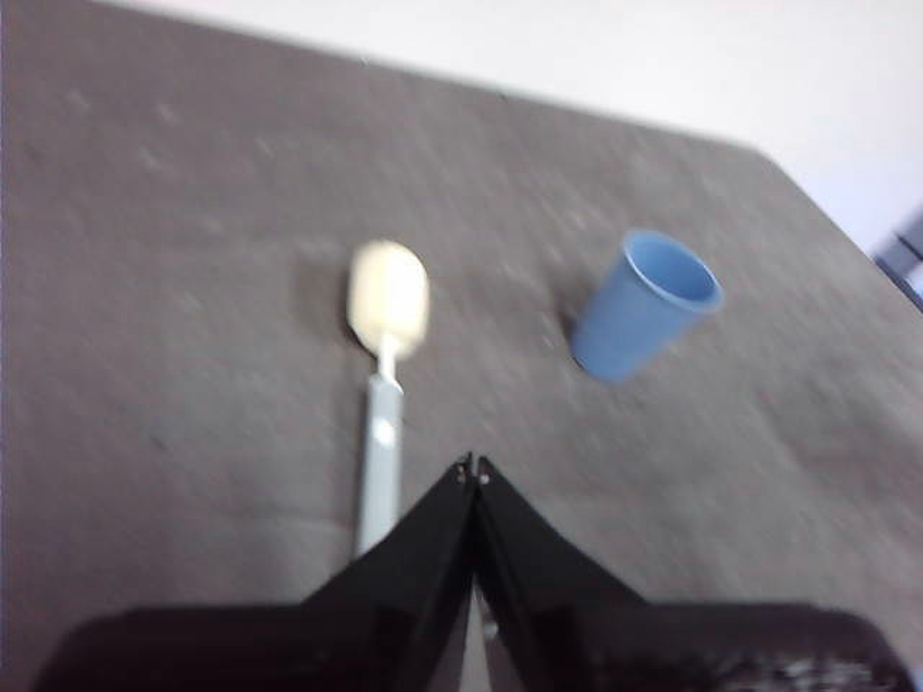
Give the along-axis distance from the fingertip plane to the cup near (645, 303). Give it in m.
0.338 m

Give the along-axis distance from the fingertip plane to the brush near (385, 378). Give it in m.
0.278 m

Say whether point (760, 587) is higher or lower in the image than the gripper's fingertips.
lower

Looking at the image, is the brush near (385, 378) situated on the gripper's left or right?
left

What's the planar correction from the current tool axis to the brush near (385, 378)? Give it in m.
left: 0.057 m and down: 0.097 m

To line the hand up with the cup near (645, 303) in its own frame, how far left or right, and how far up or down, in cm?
right: 12.4 cm and down: 6.4 cm

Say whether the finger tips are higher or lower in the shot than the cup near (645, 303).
lower

